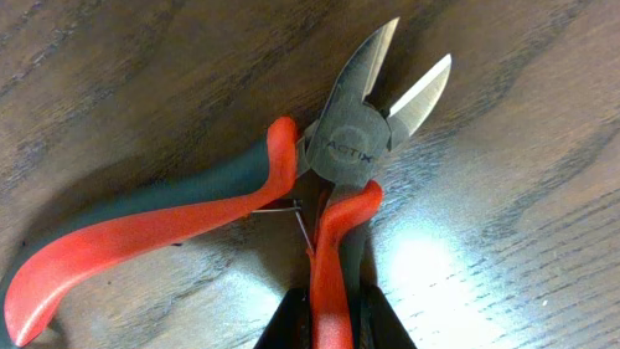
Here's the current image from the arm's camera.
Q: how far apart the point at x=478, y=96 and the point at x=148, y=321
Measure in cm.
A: 9.1 cm
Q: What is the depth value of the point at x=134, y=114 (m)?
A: That's 0.078 m.
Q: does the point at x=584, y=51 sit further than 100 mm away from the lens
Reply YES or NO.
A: NO
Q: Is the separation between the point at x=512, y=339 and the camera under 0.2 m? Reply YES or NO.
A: YES
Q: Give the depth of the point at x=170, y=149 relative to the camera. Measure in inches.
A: Close to 3.2 in.
